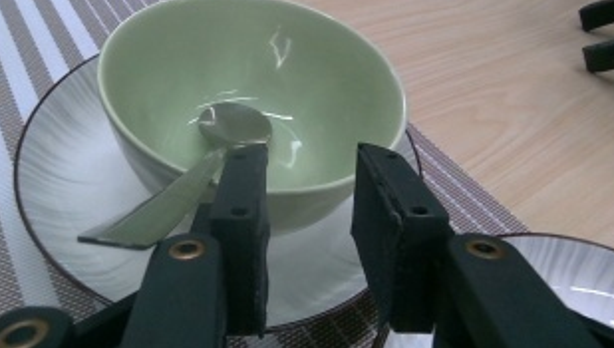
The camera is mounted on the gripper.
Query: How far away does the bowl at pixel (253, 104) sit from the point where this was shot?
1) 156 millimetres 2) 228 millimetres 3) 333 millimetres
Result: 2
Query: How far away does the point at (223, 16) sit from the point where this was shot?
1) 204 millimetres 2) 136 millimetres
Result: 1
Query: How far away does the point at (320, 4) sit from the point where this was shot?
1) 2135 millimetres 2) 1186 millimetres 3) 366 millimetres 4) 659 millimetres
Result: 3
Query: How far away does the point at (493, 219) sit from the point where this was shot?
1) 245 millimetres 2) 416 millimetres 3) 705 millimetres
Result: 1
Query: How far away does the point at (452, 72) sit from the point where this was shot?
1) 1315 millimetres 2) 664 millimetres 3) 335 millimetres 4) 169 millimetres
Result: 3
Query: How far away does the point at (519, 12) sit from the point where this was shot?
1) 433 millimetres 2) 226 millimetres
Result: 1
